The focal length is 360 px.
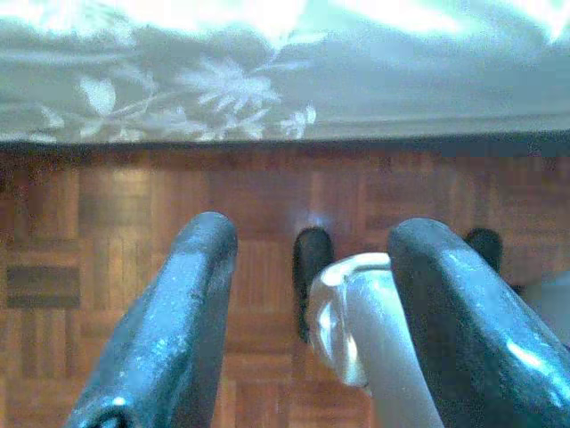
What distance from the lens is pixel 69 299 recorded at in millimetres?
645

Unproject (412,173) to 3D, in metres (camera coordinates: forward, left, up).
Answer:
(0.653, -0.228, 0.071)

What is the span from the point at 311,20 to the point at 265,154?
1.341ft

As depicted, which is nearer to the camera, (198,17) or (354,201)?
(198,17)

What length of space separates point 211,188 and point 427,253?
1.946ft

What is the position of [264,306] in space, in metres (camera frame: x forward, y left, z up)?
(0.653, 0.041, -0.170)

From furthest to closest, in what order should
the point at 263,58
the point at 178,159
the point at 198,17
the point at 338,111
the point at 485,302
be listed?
the point at 178,159 > the point at 338,111 > the point at 263,58 > the point at 198,17 > the point at 485,302

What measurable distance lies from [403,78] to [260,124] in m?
0.15

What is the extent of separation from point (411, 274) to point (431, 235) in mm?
11

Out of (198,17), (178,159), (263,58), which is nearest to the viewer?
(198,17)

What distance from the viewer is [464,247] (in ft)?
0.25

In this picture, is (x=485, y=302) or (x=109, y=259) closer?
(x=485, y=302)

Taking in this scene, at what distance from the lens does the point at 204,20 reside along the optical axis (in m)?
0.24

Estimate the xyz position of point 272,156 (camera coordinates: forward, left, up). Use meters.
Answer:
(0.647, 0.026, 0.101)

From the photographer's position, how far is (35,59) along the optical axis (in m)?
0.27

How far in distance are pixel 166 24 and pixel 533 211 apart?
68.8cm

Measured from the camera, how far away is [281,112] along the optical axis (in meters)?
0.36

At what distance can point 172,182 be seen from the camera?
0.64 m

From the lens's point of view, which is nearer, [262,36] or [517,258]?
[262,36]

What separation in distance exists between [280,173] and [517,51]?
431 millimetres

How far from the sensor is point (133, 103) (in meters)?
0.34

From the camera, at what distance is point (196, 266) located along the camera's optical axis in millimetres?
69

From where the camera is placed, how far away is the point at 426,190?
25.75 inches
